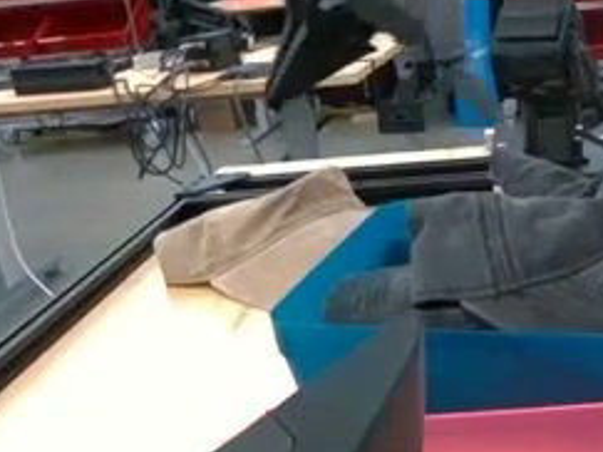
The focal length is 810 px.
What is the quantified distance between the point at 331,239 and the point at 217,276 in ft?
0.32

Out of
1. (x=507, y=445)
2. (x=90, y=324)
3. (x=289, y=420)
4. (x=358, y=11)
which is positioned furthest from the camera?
(x=90, y=324)

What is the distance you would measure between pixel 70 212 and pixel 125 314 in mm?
3321

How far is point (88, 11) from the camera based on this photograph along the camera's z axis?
5216mm

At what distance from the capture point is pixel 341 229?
25.75 inches

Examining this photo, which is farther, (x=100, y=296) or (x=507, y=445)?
(x=100, y=296)

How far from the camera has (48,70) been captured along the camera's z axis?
2.46 m

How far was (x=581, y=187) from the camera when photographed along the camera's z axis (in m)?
0.44

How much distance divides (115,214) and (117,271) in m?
3.06

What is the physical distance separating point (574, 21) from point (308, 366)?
1.422 feet

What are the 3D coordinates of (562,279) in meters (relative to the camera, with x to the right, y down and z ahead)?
(0.125, 0.026, 0.371)

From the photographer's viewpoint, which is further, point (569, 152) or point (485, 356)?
point (569, 152)

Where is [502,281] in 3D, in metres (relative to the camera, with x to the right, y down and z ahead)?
(0.096, 0.027, 0.375)

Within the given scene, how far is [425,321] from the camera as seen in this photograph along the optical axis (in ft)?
1.30

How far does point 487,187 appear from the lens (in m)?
0.76

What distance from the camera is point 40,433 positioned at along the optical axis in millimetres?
513

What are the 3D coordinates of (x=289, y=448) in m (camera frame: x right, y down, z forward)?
(-0.001, 0.019, 0.070)

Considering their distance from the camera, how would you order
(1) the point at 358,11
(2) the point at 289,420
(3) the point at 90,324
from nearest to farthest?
1. (2) the point at 289,420
2. (1) the point at 358,11
3. (3) the point at 90,324

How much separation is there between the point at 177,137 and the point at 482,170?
1675mm

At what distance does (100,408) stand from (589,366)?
12.18 inches

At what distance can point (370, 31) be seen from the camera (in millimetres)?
540

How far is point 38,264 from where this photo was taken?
10.928 ft

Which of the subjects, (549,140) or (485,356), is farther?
(549,140)
